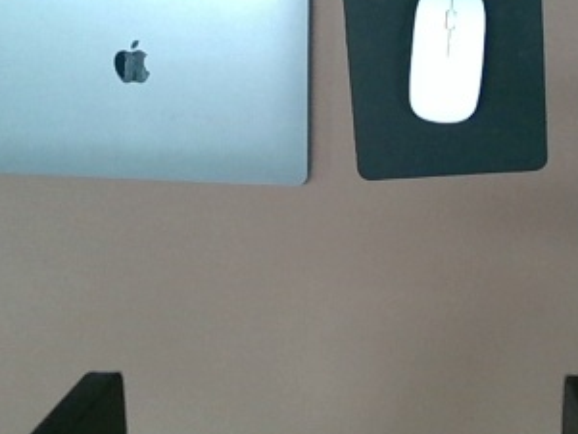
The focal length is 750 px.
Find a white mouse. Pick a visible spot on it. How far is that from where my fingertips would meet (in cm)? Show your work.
Where the fingertips would meet: at (343, 414), depth ≈ 16.4 cm
White mouse: at (450, 18), depth ≈ 60.4 cm
Forward = object depth - fingertip depth = 60.4 - 16.4 = 44.0 cm
Right of the fingertips ≈ 5.9 cm
Down from the fingertips ≈ -15.5 cm
Distance = sqrt(forward^2 + right^2 + down^2) = sqrt(44.0^2 + 5.9^2 + (-15.5)^2) = 47.0 cm
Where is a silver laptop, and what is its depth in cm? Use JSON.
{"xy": [125, 52], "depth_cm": 63.1}
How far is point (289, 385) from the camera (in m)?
0.70
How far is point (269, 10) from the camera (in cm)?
61.7
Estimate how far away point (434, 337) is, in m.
0.68
